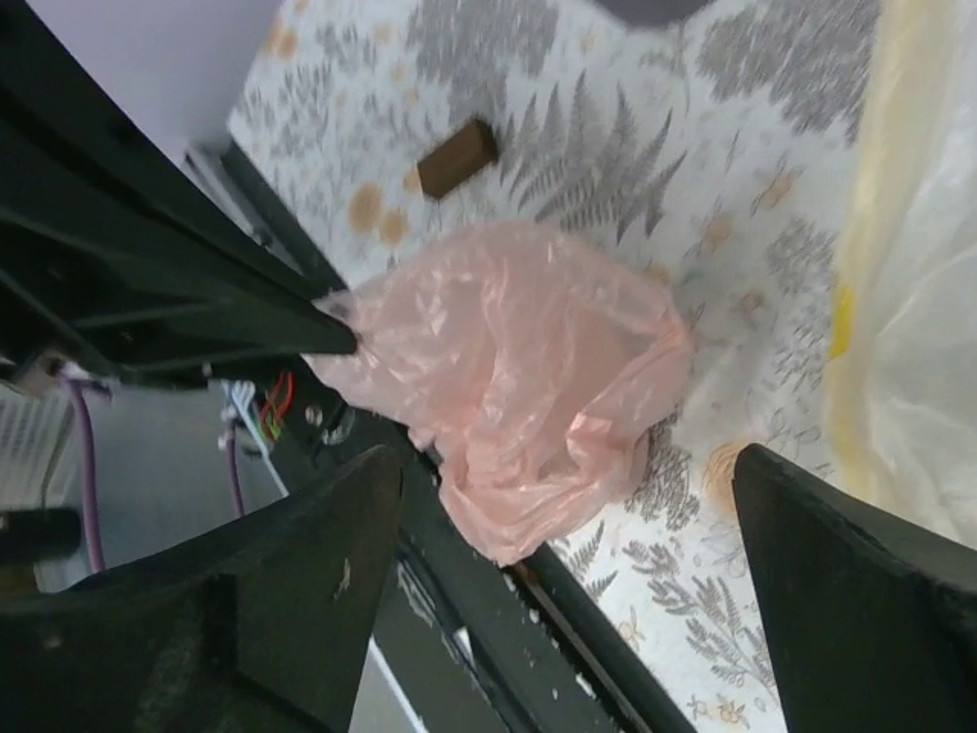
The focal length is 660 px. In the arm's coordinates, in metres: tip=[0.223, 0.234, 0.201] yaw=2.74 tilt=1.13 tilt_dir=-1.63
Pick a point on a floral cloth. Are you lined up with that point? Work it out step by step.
Floral cloth: pixel (675, 129)
Spot straight below the gripper: (811, 463)
Error right in the image: about -0.061 m
Error up in the image: about 0.183 m
Image right, in the arm's axes = (cos(yaw), sin(yaw)) = (cos(2.74), sin(2.74)) = (-0.920, 0.391)
Image up, in the arm's axes = (-sin(yaw), cos(yaw)) = (-0.391, -0.920)
Move = error right * image right + error up * image up = -0.061 * (-0.920, 0.391) + 0.183 * (-0.391, -0.920) = (-0.015, -0.192) m
Goal = tip + move = (0.223, 0.234) + (-0.015, -0.192) = (0.208, 0.042) m
Distance to move = sqrt((-0.015)^2 + (-0.192)^2) = 0.193 m
Lined up (within 0.02 m)? 0.193 >= 0.02, so no
